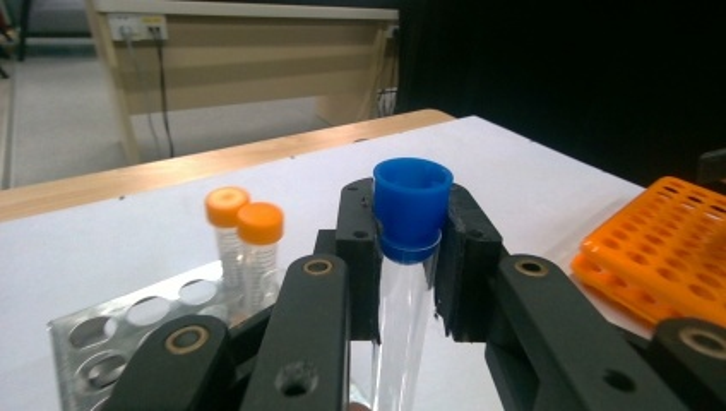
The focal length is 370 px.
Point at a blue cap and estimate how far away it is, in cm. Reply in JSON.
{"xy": [410, 177], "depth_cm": 9.8}
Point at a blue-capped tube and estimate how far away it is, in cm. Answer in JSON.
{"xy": [404, 303], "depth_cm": 9.7}
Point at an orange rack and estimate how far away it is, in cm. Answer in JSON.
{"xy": [649, 261], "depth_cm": 30.5}
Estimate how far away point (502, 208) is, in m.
0.45
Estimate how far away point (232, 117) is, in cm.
224.8
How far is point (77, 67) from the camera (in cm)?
290.2
